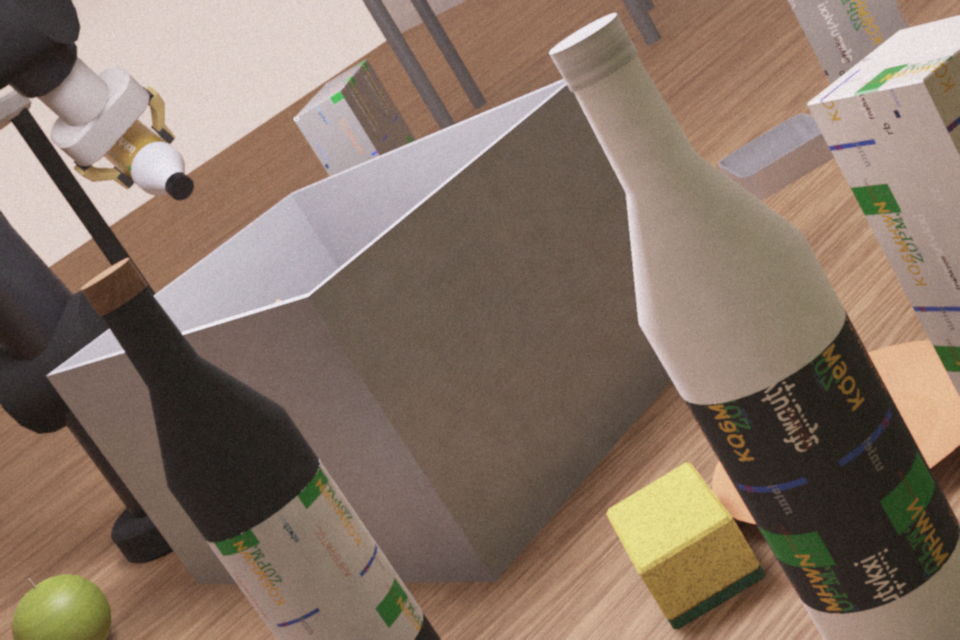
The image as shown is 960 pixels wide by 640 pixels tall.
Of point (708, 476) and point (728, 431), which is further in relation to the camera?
point (708, 476)

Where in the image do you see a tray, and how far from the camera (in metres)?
[772,150], 1.355 metres

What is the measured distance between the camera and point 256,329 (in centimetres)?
87.9

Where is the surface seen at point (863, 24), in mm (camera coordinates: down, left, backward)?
(-216, -281, -1010)

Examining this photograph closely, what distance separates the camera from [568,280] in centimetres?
95.8

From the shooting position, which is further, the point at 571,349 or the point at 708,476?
the point at 571,349

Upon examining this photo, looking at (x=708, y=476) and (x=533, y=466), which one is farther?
(x=533, y=466)

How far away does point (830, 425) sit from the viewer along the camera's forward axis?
1.792 feet

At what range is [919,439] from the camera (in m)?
0.741

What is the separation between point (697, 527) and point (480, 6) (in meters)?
4.495

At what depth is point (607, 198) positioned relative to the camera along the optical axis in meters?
0.995

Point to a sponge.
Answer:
[685,545]

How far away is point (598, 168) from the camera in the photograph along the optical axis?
99.4 cm

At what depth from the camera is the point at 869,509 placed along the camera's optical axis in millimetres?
556

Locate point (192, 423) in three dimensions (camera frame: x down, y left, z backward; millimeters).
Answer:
(55, 152, -728)

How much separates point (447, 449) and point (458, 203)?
0.532ft

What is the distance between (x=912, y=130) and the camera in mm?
557

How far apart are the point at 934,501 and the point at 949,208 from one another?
4.78 inches

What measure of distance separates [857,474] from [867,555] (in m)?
0.036
